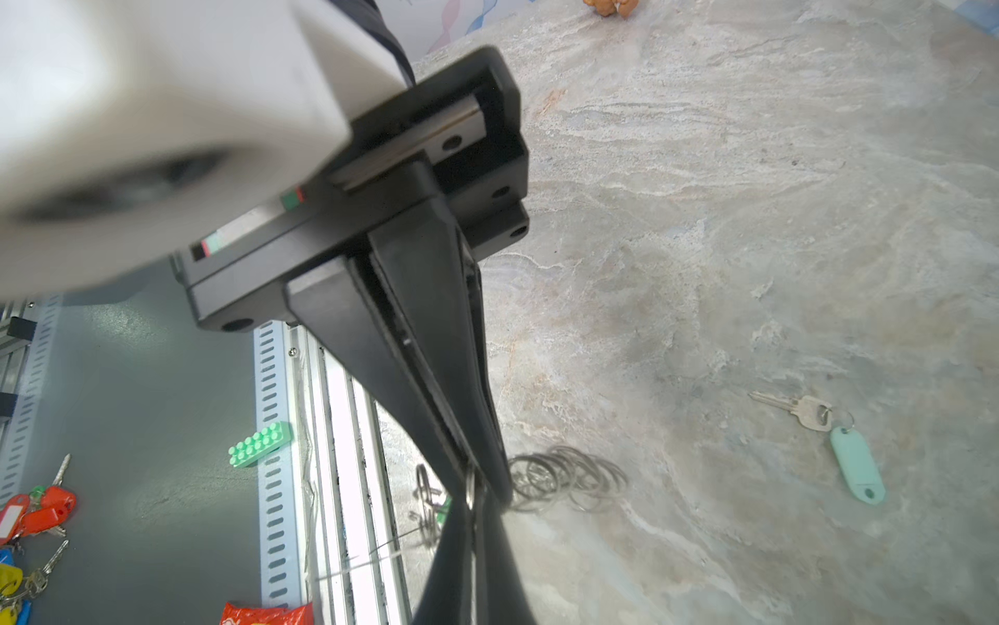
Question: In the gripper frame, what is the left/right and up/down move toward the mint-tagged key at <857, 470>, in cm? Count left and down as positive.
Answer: -27.9, 12.4

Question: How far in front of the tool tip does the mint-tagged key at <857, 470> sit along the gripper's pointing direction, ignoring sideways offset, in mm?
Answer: 122

